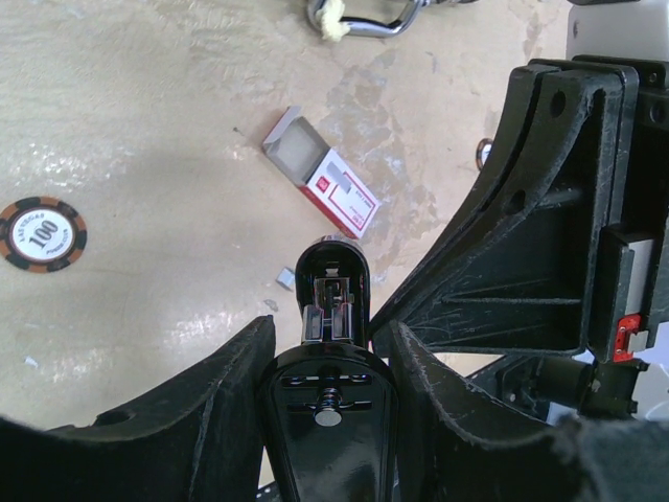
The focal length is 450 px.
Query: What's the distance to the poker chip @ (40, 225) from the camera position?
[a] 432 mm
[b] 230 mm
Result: b
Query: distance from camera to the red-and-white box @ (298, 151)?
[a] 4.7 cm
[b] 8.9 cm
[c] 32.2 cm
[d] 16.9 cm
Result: c
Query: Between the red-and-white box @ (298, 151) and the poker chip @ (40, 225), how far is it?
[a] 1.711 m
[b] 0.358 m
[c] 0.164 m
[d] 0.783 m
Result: c
